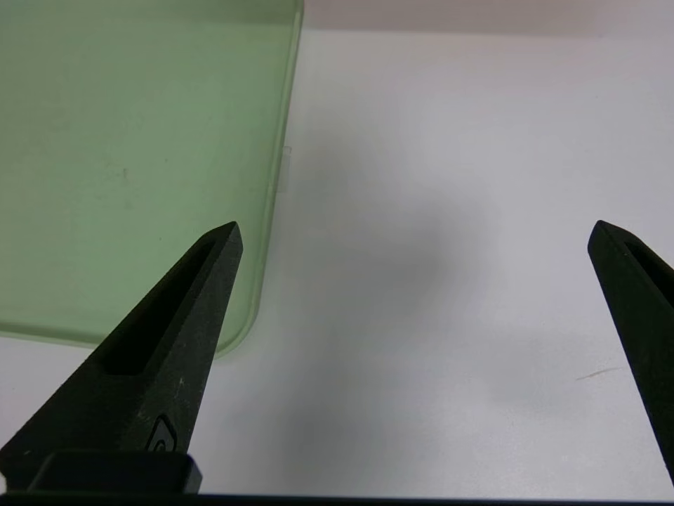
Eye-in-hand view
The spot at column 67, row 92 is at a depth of thirty-four centimetres.
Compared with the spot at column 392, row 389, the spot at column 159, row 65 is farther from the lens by seven centimetres.
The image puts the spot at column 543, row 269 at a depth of twenty-six centimetres.
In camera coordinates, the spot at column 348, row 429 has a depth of twenty-six centimetres.
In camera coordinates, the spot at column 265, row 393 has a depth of twenty-seven centimetres.
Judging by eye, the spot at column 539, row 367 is twenty-five centimetres from the camera.
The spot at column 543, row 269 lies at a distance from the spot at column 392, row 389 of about eleven centimetres.
